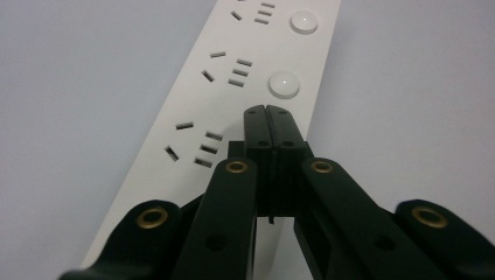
**how wide would u say the round white push button near (x=284, y=84) is
Tell me briefly.**
1.5 centimeters wide.

**What is the distance between the camera and the round white push button near (x=284, y=84)? Tell me briefly.**
12.4 centimeters from the camera.

